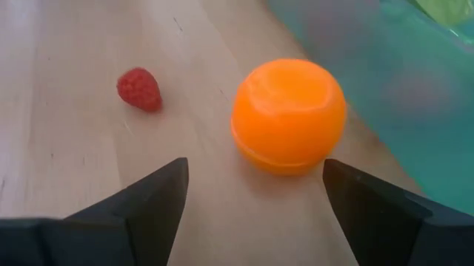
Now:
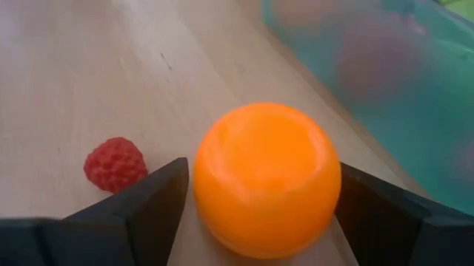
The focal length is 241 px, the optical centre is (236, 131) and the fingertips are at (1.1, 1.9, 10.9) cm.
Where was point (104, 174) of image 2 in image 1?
[130, 90]
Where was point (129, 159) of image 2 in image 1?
[147, 82]
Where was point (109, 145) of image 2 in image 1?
[134, 71]
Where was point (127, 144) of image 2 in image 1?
[146, 72]
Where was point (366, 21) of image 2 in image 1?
out of view
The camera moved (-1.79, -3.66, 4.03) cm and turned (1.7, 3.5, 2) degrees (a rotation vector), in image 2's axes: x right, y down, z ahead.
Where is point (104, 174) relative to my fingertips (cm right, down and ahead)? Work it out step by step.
Same point in image 1: (130, 90)
Lens distortion: small
Corrected for the turn = (130, 90) rotated by (-1.7, -3.5, -2) degrees = (111, 100)
Parallax in y = 100 - 174 = -74 px
Pixels from centre = 100 - 131 = -31 px
Depth = (focal length × move down - pixels from centre × move ahead) / parallax = (241 × (-3.66) - (-31) × 4.03) / (-74) = (-882.06 - (-124.93)) / (-74) = -757.13 / (-74) = 10.2 cm
Right of the camera = (x - centre x) × depth / focal length = (104 - 236) × 10.2 / 241 = -5.6 cm
Down from the camera = (y - centre y) × depth / focal length = (174 - 131) × 10.2 / 241 = 1.8 cm
From the fingertips = (right, down, depth) - fingertips = (-5.6, 1.8, 10.2) - (1.1, 1.9, 10.9) = (-6.7, -0.1, -0.7) cm
If I closed now, would that point be between the fingertips? no
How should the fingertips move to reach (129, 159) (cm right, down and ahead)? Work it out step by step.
Same point in image 1: (147, 82)
Lens distortion: small
Corrected for the turn = (147, 82) rotated by (-1.7, -3.5, -2) degrees = (129, 92)
Parallax in y = 92 - 159 = -67 px
Pixels from centre = 92 - 131 = -39 px
Depth = (focal length × move down - pixels from centre × move ahead) / parallax = (241 × (-3.66) - (-39) × 4.03) / (-67) = (-882.06 - (-157.17)) / (-67) = -724.89 / (-67) = 10.8 cm
Right of the camera = (x - centre x) × depth / focal length = (129 - 236) × 10.8 / 241 = -4.8 cm
Down from the camera = (y - centre y) × depth / focal length = (159 - 131) × 10.8 / 241 = 1.3 cm
From the fingertips = (right, down, depth) - fingertips = (-4.8, 1.3, 10.8) - (1.1, 1.9, 10.9) = (-5.9, -0.6, -0.1) cm
If I closed now, would that point be between the fingertips? no
